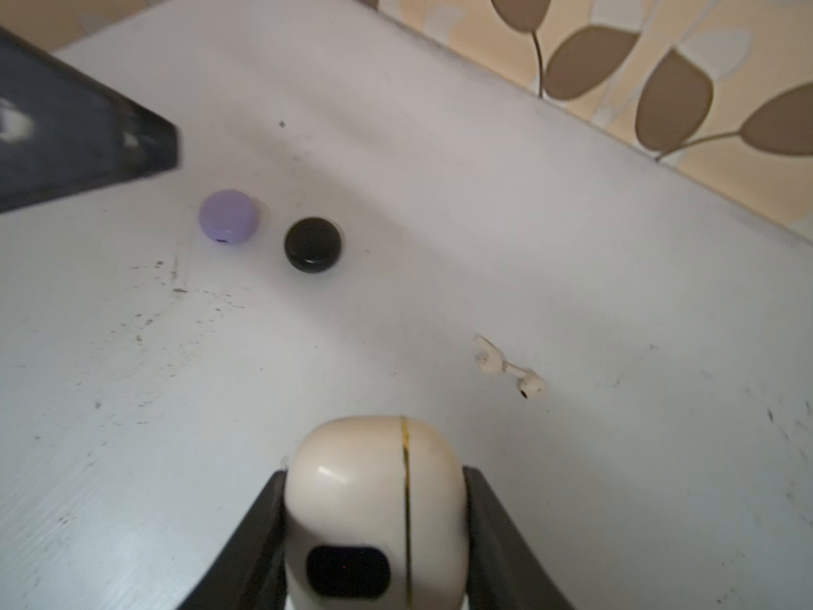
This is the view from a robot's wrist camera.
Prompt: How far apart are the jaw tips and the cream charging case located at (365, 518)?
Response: 1.7 cm

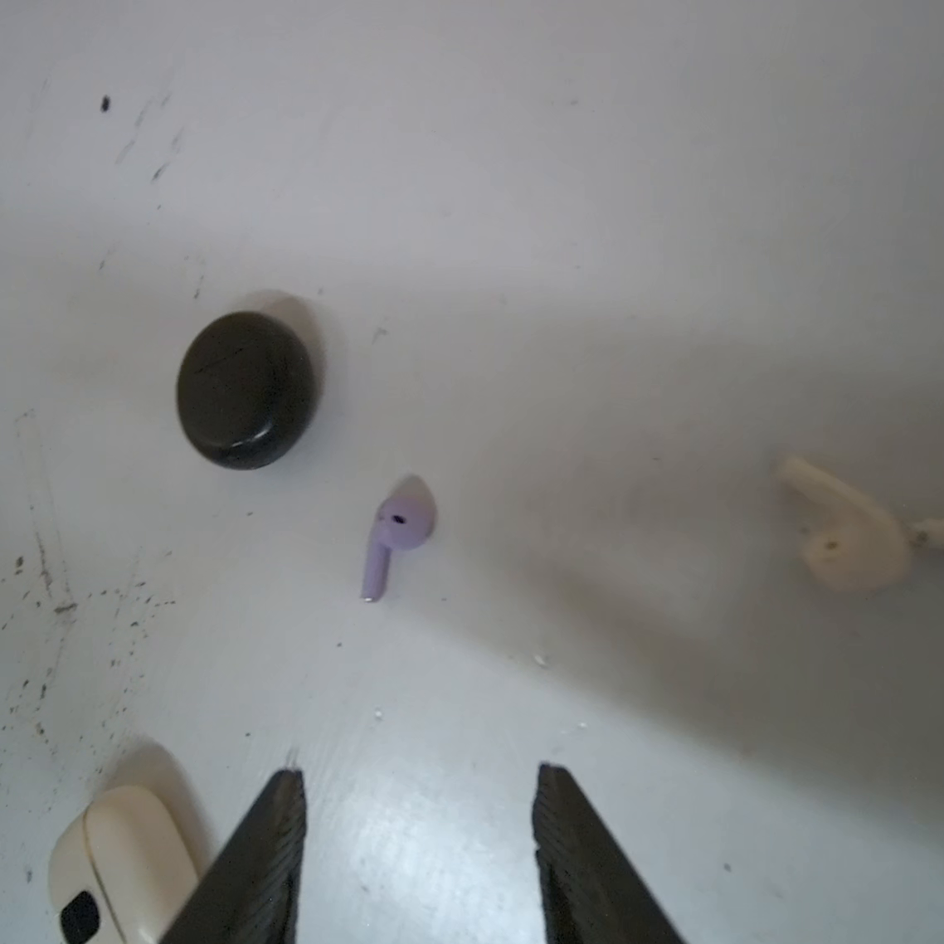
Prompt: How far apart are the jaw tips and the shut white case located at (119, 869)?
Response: 13.2 cm

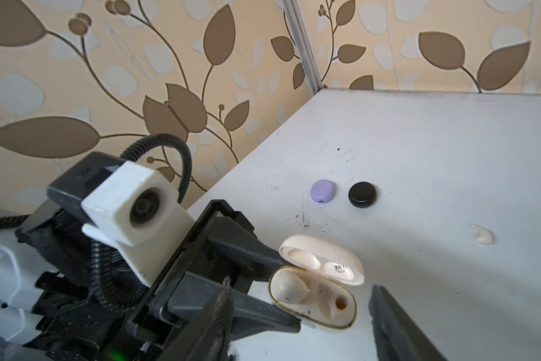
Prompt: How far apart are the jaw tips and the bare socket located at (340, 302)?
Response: 5.0 cm

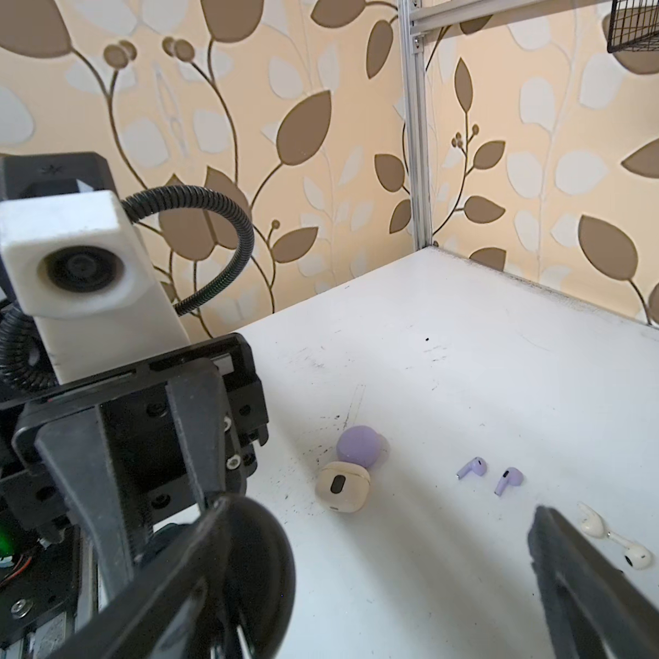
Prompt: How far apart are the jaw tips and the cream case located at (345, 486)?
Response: 29.0 cm

